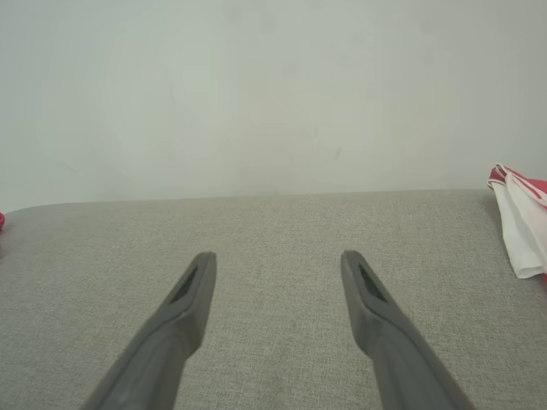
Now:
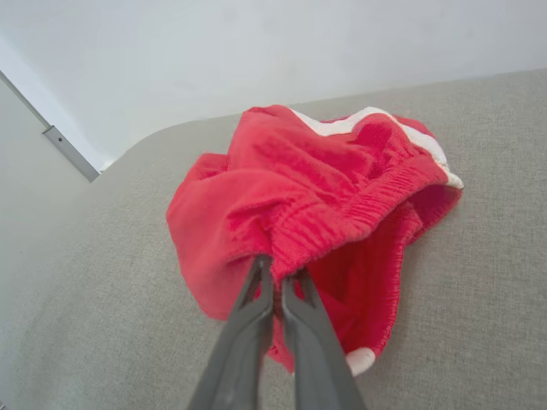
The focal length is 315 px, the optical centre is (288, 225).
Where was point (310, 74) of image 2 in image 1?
[198, 171]
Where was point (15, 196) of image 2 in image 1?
out of view
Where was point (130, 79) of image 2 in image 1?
out of view
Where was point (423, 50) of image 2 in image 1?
[301, 163]
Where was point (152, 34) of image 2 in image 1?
[30, 110]
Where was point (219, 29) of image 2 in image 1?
[106, 117]
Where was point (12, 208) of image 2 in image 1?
out of view
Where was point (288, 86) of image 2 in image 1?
[176, 179]
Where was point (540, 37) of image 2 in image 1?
[394, 164]
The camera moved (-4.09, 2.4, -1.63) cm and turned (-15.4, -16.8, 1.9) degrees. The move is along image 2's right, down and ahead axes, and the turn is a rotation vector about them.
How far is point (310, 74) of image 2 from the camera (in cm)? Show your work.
Same point in image 1: (198, 171)
Lens distortion: small
Without the rotation = (198, 171) rotated by (15.4, 16.8, -1.9) degrees = (287, 83)
Shift in x = 287 - 310 = -23 px
Pixels from centre = 287 - 288 = -1 px
Depth = (focal length * move right - pixels from centre * move ahead) / shift = (315 * (-4.09) - (-1) * (-1.63)) / (-23) = (-1288.35 - 1.63) / (-23) = -1289.98 / (-23) = 56.1 cm
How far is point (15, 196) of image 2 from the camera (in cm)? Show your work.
Same point in image 1: out of view, so can't triangulate
Depth by eye ~ 89.0 cm
